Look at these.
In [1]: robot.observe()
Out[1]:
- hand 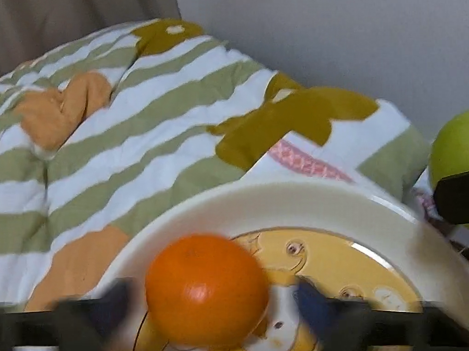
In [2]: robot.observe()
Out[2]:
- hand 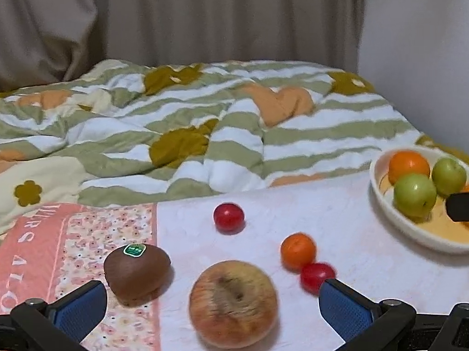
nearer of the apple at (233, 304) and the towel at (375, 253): the apple
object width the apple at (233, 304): 6.9 centimetres
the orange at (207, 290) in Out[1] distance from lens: 13.4 centimetres
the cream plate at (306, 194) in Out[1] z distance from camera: 19.1 centimetres
